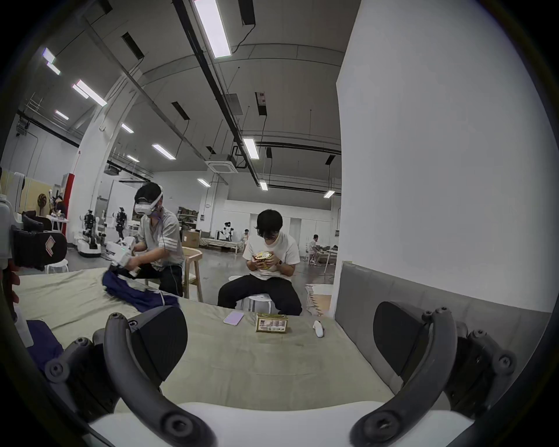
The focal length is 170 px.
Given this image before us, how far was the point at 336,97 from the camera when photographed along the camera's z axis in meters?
3.941

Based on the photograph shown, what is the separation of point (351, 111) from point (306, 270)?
5169 mm

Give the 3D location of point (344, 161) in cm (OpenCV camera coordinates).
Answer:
(61.8, -59.3, 143.0)

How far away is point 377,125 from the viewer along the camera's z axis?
790 millimetres

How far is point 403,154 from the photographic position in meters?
0.562

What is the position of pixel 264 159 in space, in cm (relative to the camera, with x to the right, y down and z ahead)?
(-81.9, -359.2, 874.0)

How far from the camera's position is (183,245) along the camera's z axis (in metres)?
6.780

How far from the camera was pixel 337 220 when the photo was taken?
931.2cm

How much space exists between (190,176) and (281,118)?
23.858 feet

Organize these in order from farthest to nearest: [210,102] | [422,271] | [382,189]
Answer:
1. [210,102]
2. [382,189]
3. [422,271]

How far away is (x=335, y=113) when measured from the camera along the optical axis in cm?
466.2

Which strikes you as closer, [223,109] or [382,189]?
[382,189]

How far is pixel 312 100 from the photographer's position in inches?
169.34

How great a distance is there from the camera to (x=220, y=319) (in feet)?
2.515

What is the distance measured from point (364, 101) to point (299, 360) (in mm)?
1634

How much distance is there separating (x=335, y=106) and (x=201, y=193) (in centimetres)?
870.3

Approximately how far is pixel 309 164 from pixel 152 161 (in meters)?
10.193

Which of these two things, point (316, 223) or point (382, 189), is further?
point (316, 223)

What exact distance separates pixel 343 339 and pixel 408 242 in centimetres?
55.8

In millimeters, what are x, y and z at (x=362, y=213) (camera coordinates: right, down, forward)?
(550, -68, 1010)

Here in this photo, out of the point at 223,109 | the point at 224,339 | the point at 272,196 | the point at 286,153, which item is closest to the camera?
the point at 224,339

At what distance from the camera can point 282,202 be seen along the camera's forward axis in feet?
31.093

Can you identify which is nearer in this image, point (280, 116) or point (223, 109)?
point (223, 109)
